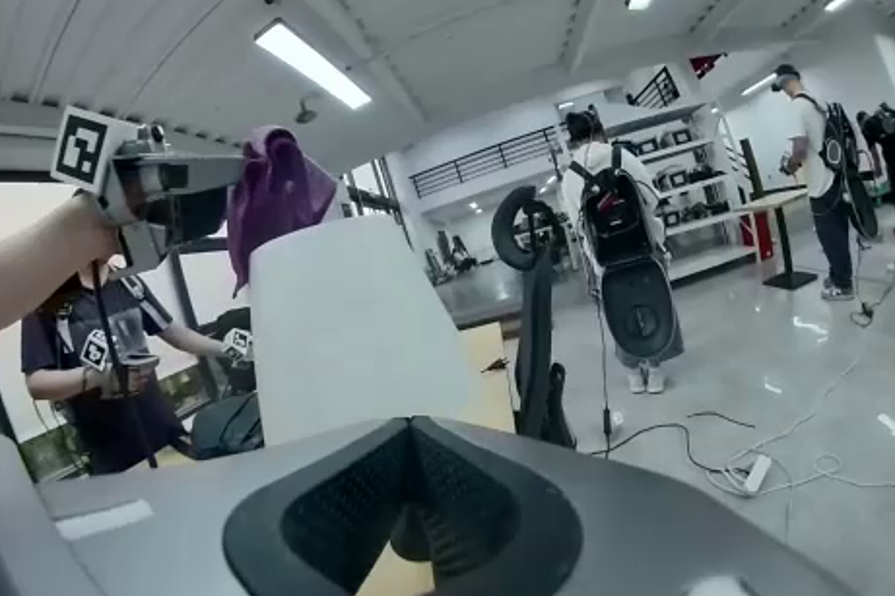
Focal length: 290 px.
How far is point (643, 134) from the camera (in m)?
2.49
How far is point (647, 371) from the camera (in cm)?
132.5
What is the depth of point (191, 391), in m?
2.22
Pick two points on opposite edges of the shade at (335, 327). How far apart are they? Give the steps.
Physical size: about 15.1 cm
Edge pixels: (255, 340), (445, 310)
Size in pixels = sqrt((445 - 255)^2 + (340 - 310)^2) = 192 px
